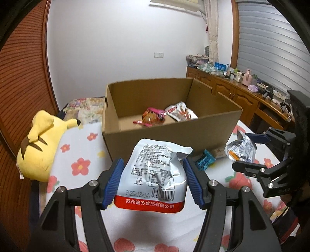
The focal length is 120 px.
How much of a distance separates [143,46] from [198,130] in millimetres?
1966

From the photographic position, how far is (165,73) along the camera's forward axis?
203.0cm

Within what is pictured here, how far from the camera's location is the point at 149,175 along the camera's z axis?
0.316 feet

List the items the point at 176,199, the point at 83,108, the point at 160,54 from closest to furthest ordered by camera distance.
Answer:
the point at 176,199 < the point at 83,108 < the point at 160,54

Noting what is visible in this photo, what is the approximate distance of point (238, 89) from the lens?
3.631ft

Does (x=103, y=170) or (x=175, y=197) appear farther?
(x=103, y=170)

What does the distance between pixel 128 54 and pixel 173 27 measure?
0.965 meters

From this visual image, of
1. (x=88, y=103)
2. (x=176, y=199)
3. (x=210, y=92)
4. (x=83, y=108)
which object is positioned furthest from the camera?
(x=88, y=103)

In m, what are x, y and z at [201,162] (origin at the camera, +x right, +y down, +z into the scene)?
(0.105, 0.076, 0.243)

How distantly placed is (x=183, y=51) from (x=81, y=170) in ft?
7.672

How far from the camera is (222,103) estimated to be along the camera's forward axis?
28.9 cm

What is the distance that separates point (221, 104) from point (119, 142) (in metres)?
0.287

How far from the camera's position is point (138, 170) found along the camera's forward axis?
3.93 inches

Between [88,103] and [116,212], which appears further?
[88,103]

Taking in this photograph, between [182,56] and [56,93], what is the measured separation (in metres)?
2.422

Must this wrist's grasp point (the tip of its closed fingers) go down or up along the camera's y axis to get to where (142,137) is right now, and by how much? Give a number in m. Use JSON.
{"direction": "up", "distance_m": 0.022}

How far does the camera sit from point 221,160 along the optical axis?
10.18 inches

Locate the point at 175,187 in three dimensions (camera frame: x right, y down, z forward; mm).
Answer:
(18, 49, 89)

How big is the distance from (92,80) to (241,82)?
2332 millimetres

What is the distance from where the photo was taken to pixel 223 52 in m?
1.476

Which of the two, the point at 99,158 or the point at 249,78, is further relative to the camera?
the point at 249,78

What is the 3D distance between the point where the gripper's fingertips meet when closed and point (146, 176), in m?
0.036

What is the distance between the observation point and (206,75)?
5.286 feet

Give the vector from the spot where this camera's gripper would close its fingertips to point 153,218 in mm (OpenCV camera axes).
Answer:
(-2, 120, 30)

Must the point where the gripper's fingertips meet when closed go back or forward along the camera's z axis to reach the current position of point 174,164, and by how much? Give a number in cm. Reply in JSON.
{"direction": "back", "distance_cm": 2.6}

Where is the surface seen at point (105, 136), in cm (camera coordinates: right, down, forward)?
(-6.7, 1.1, 15.1)

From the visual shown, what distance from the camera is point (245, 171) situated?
4.65 inches
